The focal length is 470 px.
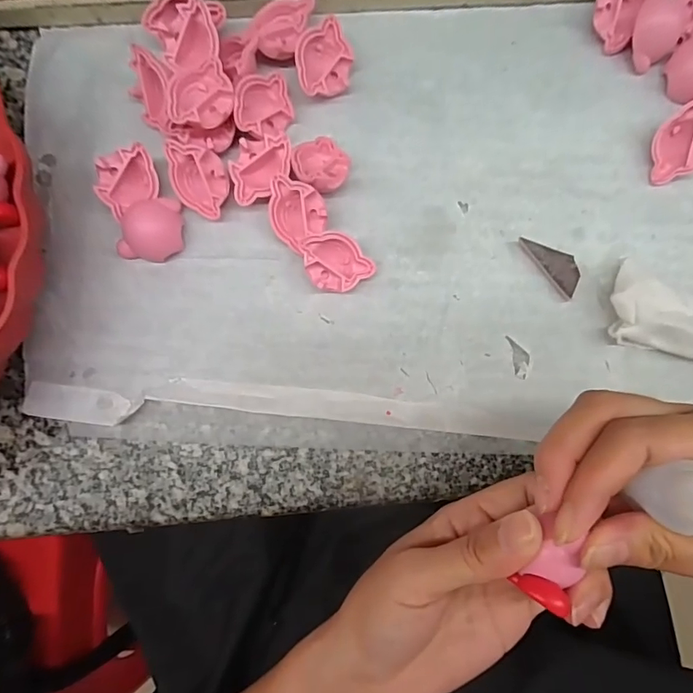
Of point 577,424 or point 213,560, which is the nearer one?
point 577,424

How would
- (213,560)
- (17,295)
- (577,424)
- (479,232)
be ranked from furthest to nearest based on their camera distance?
1. (213,560)
2. (479,232)
3. (17,295)
4. (577,424)

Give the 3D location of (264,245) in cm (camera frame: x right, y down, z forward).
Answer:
(-4.1, -5.0, 25.0)

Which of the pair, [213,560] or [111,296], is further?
[213,560]

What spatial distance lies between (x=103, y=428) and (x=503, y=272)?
219mm

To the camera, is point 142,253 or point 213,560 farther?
point 213,560

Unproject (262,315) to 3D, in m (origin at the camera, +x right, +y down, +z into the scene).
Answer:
(-0.042, -0.015, 0.245)

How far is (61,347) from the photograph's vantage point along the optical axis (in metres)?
0.251

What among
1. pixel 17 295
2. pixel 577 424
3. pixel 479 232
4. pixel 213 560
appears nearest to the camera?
pixel 577 424

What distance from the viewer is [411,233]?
24.6 cm

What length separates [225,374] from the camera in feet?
0.792

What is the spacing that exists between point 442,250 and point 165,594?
332 millimetres

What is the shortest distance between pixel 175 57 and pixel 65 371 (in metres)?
0.162

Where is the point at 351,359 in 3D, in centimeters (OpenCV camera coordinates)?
(0.3, 0.8, 23.9)

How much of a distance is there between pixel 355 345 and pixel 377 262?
4.4 cm

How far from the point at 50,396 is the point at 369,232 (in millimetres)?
182

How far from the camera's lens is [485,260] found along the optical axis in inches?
9.50

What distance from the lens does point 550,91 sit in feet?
0.819

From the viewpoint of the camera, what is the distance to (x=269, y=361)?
24.0 centimetres

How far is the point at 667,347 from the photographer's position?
0.733ft

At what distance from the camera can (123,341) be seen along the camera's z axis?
0.817 feet

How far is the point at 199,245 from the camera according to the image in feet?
0.835
